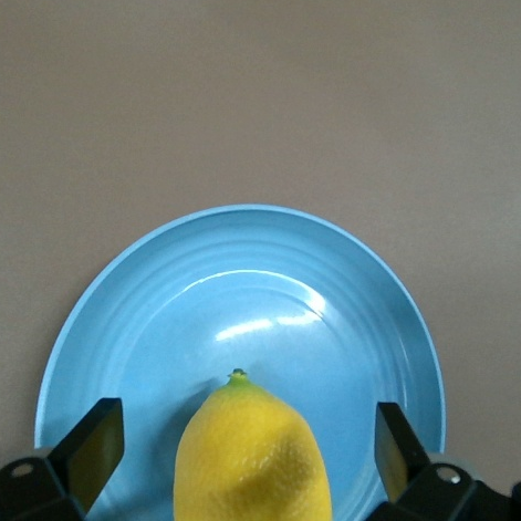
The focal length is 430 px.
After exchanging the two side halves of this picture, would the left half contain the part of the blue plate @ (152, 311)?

No.

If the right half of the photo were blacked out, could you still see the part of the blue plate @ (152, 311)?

Yes.

